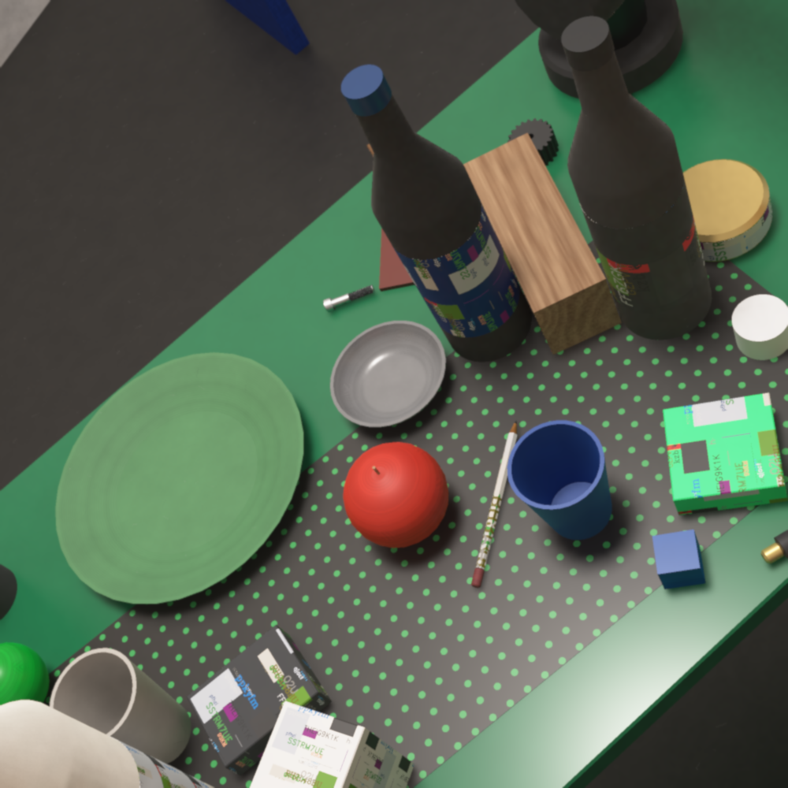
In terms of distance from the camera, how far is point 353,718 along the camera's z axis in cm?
90.0

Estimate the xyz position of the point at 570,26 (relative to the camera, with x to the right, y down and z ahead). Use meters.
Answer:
(0.111, -0.232, 0.754)

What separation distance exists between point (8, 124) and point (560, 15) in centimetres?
225.9

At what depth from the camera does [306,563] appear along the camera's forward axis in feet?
3.223

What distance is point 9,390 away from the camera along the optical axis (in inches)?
98.96

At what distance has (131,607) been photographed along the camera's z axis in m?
1.022

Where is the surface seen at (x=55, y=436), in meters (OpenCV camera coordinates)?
(-0.679, 0.085, 2.402)

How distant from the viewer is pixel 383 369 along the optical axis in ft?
3.440

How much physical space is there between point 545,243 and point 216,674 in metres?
0.432

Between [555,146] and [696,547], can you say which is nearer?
[696,547]

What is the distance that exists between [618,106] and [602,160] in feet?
0.131

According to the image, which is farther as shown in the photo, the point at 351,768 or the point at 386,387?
the point at 386,387

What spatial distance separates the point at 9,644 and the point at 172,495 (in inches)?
7.26

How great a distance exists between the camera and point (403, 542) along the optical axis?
0.919 m

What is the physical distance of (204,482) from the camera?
3.465 ft

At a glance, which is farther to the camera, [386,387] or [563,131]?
[563,131]

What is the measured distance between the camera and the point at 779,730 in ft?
5.398
